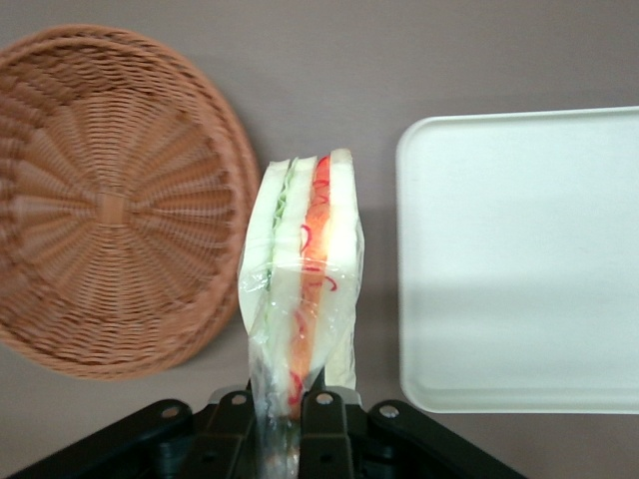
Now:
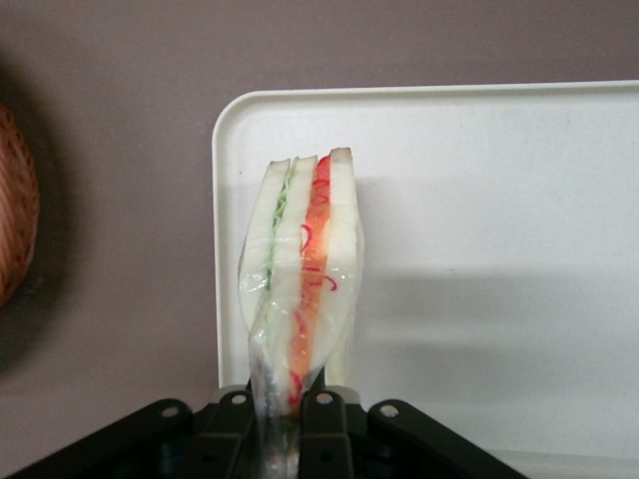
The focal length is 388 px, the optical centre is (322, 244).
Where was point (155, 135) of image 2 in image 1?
hidden
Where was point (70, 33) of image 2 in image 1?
[274, 75]
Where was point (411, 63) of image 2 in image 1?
[552, 93]
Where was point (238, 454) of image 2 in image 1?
on the gripper
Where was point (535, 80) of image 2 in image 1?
out of view
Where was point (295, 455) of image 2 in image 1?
moved
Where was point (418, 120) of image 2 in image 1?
[558, 136]
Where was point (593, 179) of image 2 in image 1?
out of view
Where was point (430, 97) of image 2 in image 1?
[568, 118]
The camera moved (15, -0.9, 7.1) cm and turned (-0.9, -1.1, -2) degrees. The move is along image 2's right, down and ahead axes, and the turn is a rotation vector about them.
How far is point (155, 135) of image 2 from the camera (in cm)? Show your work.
In image 1: hidden, so can't triangulate
Estimated depth ~ 27.8 cm
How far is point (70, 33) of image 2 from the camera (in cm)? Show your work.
In image 1: (274, 75)
Lens distortion: small
With the camera's turn undone = (274, 75) rotated by (0.9, 1.1, 2) degrees = (287, 67)
Parallax in x = 287 - 70 = 217 px
Pixels from centre = 287 - 322 = -35 px
Depth = (focal length * move right - pixels from centre * move ahead) / parallax = (388 * 15 - (-35) * 7.1) / 217 = (5820 - (-248.5)) / 217 = 6068.5 / 217 = 28.0 cm
